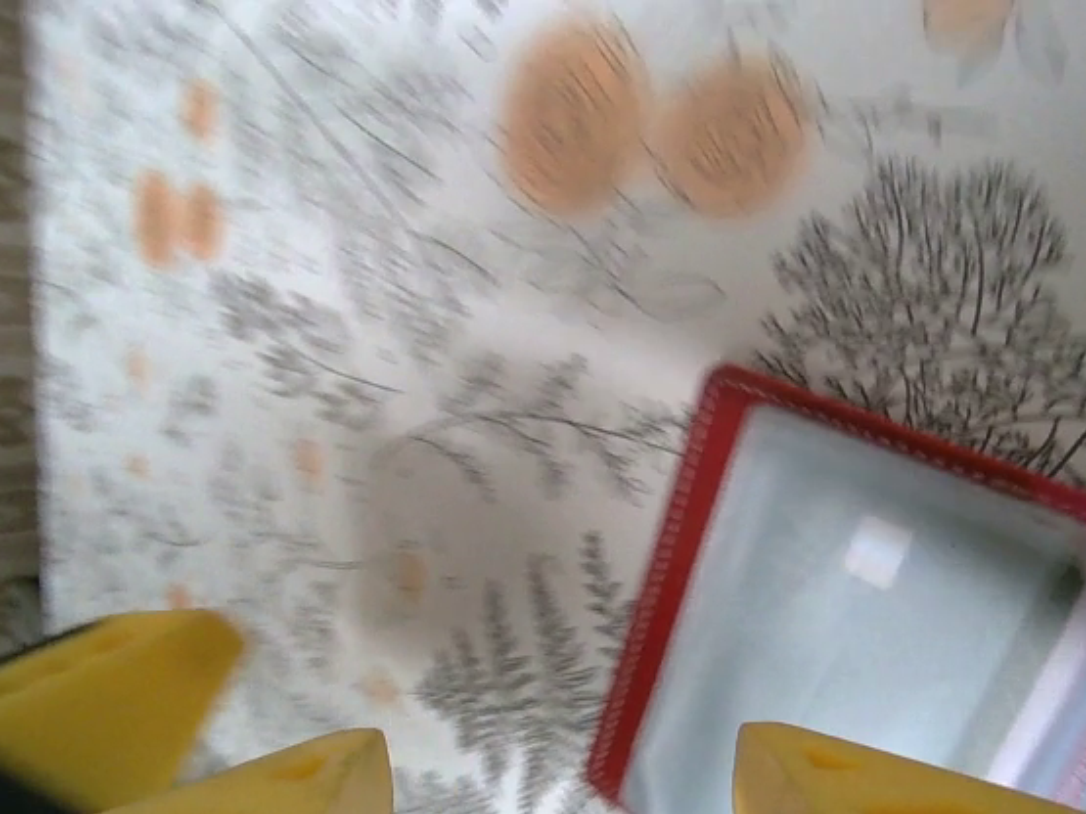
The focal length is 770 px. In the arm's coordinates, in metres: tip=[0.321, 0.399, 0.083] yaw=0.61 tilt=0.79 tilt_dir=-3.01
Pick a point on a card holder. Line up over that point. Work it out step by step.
Card holder: pixel (867, 582)
Spot straight below the gripper: (794, 628)
Offset right in the image ≈ 0.014 m
Offset up in the image ≈ 0.011 m
Image right, in the arm's axes = (cos(yaw), sin(yaw)) = (cos(0.61), sin(0.61)) = (0.820, 0.573)
Image up, in the arm's axes = (-sin(yaw), cos(yaw)) = (-0.573, 0.820)
Move = offset right × image right + offset up × image up = 0.014 × (0.820, 0.573) + 0.011 × (-0.573, 0.820) = (0.005, 0.017) m
Target = tip + move = (0.321, 0.399) + (0.005, 0.017) = (0.326, 0.416) m
Length of the move = √(0.005² + 0.017²) = 0.018 m
Lined up before the move (within 0.02 m)? 0.018 < 0.02, so yes
